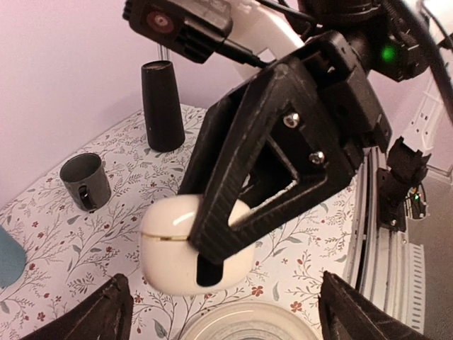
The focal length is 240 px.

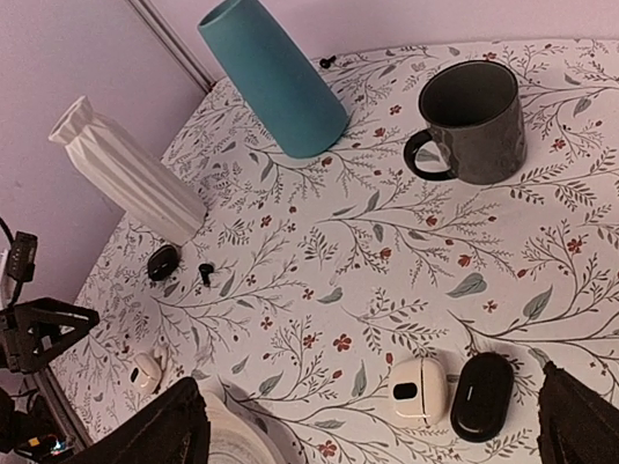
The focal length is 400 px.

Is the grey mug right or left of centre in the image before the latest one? left
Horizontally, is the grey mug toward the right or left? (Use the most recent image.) right
